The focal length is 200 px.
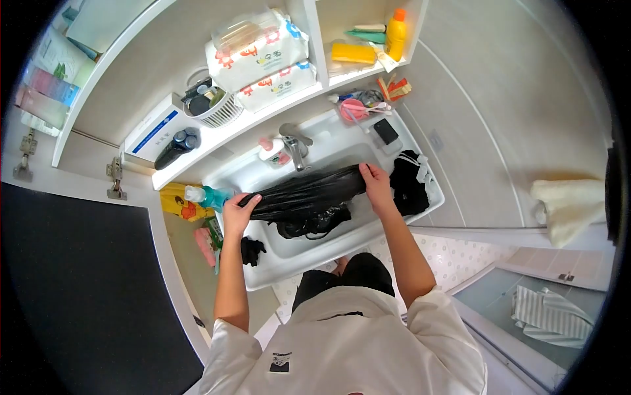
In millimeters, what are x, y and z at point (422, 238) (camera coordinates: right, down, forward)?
(853, 341, 1347)

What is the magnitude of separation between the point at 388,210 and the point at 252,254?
0.50 m

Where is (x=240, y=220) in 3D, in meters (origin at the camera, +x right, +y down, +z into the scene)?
(-0.174, 0.067, 0.483)

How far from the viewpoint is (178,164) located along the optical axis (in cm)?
42.8

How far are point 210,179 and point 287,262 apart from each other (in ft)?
1.41

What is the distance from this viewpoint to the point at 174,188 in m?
0.65

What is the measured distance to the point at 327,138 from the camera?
0.77m

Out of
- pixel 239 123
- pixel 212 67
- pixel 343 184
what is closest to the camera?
pixel 212 67

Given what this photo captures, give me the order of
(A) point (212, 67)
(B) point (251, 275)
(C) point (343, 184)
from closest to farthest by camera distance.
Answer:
(A) point (212, 67) < (C) point (343, 184) < (B) point (251, 275)

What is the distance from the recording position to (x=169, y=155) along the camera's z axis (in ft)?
1.30

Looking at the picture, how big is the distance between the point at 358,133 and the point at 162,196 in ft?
2.62

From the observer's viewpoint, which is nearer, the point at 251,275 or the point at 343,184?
the point at 343,184

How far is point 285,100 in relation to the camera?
0.40m

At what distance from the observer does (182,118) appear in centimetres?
35.8

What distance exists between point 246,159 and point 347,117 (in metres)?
0.38

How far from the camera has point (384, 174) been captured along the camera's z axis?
0.47 m

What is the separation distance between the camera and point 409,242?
0.41 meters

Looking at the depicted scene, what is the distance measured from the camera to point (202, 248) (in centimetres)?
95.0

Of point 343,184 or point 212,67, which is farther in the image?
point 343,184

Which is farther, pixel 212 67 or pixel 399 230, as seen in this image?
pixel 399 230

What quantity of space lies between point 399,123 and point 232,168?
63.6cm

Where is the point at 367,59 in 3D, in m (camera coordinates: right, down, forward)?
(0.122, -0.284, 0.352)

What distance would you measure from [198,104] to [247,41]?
0.19 metres
